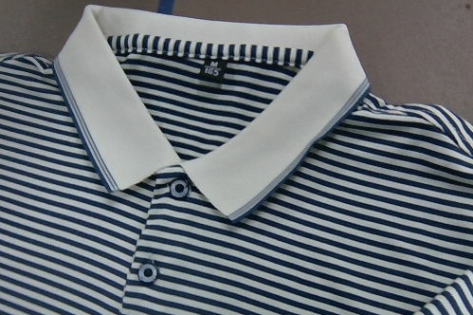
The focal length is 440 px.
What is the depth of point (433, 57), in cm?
25.5
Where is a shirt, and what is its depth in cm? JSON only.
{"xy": [234, 250], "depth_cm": 24.2}
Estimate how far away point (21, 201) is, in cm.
26.1
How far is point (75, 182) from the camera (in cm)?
26.1
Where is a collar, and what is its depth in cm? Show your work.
Position in the image: (239, 174)
Edge pixels: (70, 105), (333, 125)
Apparent size = sqrt((333 - 70)**2 + (125 - 105)**2) = 264 px
Physical size ~ 15.9 cm
Depth = focal length * physical size / apparent size = 440 * 15.9 / 264 = 26.5 cm
